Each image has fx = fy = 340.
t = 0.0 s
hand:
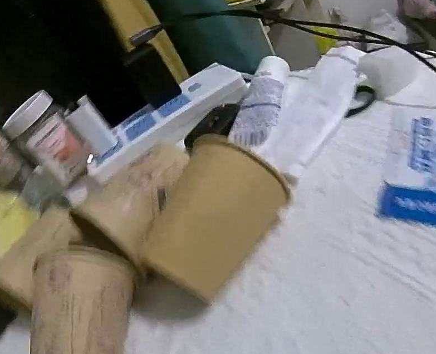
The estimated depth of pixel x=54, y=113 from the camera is 37 cm.
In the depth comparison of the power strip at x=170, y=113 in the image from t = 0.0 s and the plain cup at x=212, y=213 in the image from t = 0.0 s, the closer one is the plain cup.
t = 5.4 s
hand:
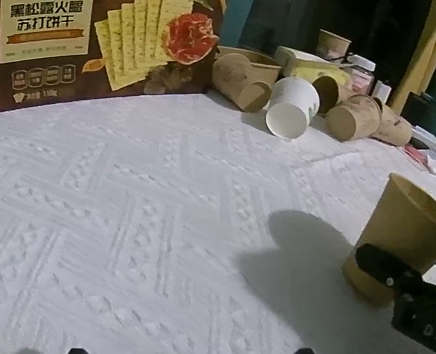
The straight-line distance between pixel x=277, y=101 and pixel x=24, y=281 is 36 cm.
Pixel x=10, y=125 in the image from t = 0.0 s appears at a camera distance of 36 cm.
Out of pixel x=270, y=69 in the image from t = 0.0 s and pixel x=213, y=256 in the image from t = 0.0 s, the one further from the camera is pixel x=270, y=69 in the image from t = 0.0 s.
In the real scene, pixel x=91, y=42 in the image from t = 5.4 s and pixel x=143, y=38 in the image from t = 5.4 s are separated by 7 cm, point to point.
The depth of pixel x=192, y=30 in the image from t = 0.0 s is 83 cm.
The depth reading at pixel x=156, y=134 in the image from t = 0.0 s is 35 cm.
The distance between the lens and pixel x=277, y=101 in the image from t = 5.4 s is 44 cm.
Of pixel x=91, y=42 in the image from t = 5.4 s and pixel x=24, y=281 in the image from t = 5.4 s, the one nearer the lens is pixel x=24, y=281 in the image from t = 5.4 s.
